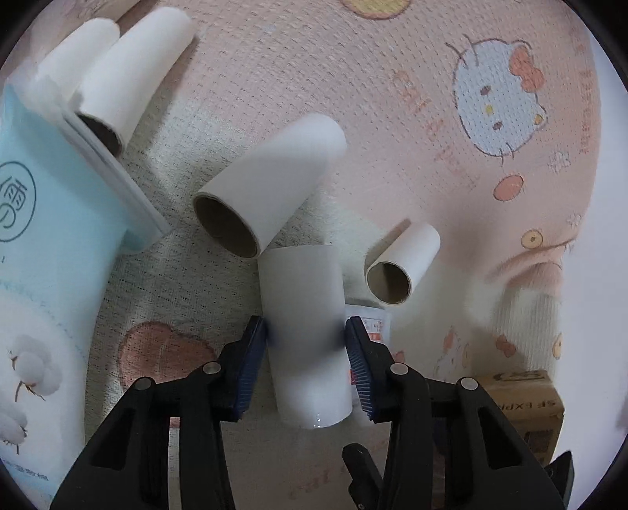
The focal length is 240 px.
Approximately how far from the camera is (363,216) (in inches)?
7.45

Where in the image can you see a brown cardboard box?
(522,408)

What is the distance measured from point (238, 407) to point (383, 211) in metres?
0.20

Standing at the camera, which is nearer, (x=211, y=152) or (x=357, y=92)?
(x=211, y=152)

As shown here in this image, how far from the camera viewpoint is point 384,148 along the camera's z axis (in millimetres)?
206

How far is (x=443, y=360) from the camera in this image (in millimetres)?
266

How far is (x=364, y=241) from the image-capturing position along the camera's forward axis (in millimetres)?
186

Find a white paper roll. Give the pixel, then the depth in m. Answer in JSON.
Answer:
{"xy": [304, 334], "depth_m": 0.108}

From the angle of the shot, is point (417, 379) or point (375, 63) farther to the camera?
point (375, 63)

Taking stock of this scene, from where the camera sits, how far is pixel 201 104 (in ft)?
0.36

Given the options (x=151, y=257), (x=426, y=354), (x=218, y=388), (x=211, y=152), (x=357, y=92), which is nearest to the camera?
(x=218, y=388)

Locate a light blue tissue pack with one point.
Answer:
(47, 275)

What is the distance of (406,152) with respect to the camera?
21.5cm

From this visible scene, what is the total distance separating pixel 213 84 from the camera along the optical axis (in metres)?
0.12

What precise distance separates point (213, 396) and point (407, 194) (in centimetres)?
25.6

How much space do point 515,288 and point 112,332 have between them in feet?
2.10

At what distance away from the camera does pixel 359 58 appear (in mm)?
140

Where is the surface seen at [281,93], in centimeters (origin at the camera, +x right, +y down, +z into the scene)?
(-2.2, -12.1, 14.3)

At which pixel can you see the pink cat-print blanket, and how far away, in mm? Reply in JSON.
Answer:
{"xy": [393, 98], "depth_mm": 171}

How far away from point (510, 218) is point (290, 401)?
17.86 inches

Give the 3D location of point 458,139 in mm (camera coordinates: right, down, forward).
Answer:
(167, -138, 211)
